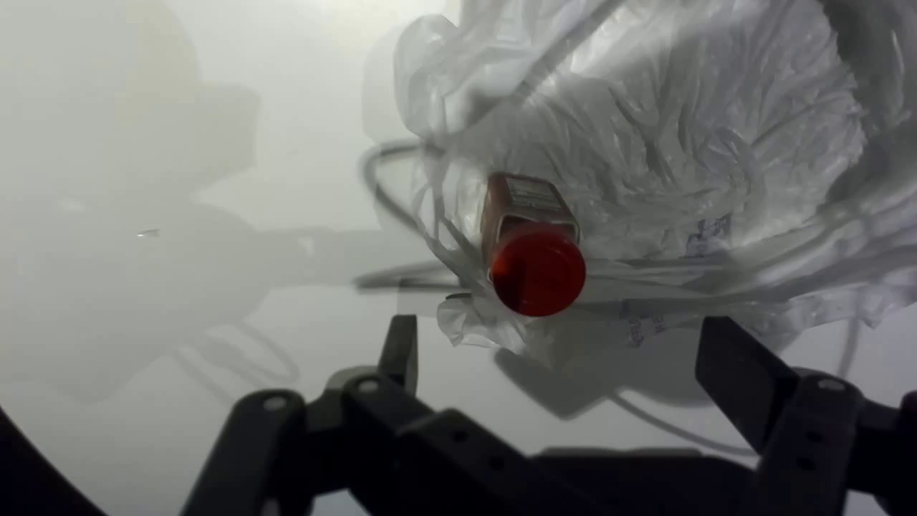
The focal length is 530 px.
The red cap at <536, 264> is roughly 44 millimetres across.
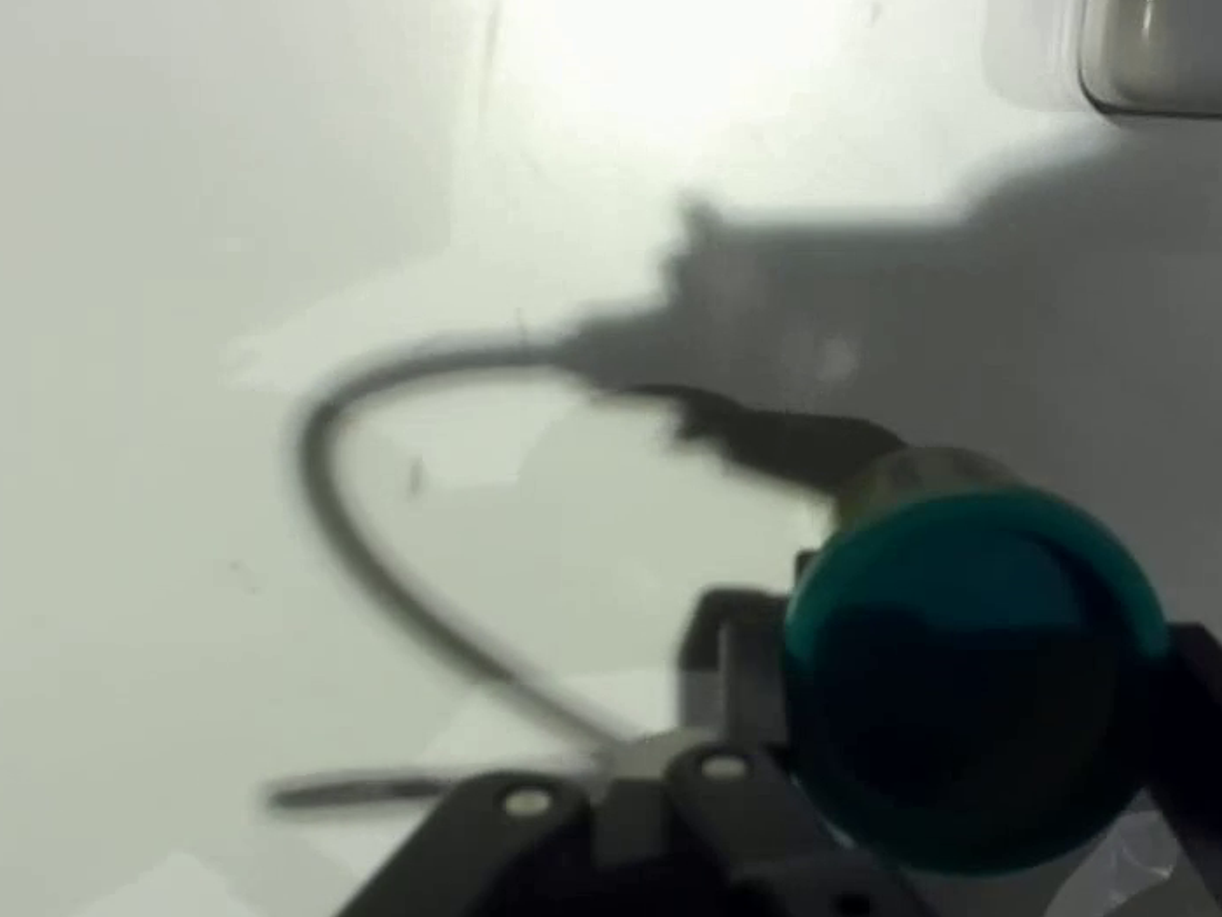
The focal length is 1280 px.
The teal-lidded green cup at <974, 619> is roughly 47 millimetres across.
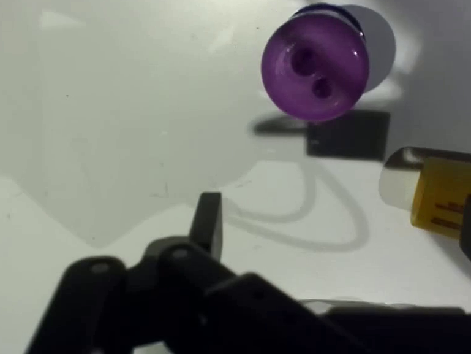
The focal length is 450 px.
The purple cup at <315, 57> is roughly 46 millimetres across.
